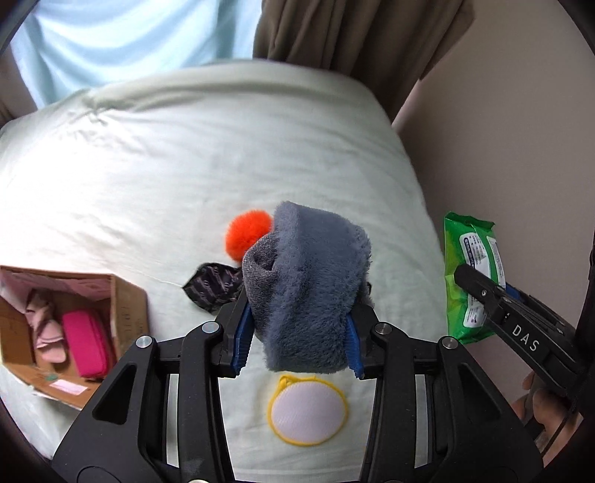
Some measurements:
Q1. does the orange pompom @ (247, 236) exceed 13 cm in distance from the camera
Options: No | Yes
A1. Yes

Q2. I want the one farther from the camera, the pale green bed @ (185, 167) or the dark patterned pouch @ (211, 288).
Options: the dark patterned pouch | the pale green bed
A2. the pale green bed

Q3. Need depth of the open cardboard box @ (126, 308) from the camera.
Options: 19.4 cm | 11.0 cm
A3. 19.4 cm

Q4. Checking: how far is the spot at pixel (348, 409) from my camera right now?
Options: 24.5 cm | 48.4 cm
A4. 24.5 cm

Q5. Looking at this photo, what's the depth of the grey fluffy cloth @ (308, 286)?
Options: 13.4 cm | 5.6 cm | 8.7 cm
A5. 8.7 cm

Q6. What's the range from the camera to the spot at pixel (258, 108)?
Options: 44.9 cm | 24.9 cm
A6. 44.9 cm

